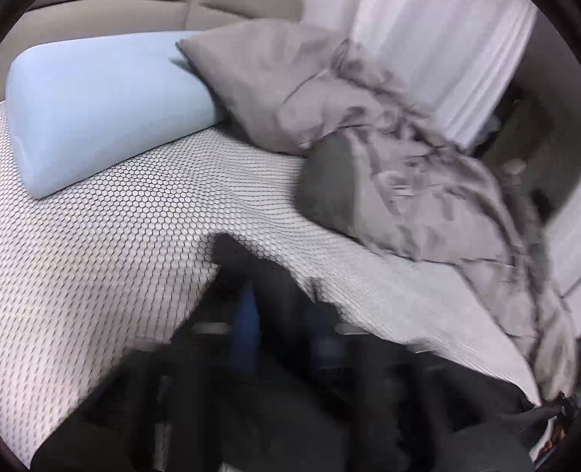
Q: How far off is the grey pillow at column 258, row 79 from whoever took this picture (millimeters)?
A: About 434 mm.
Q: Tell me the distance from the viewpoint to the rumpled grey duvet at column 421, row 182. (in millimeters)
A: About 485 mm.
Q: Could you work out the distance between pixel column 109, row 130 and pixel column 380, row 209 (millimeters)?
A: About 502 mm.
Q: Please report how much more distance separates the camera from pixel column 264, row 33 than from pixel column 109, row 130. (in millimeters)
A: About 158 mm.
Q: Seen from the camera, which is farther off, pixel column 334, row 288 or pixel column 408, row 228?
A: Pixel column 408, row 228.
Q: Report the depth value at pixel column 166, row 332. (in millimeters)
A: About 212 mm.
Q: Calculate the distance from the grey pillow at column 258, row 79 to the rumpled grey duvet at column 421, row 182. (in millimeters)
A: About 440 mm.
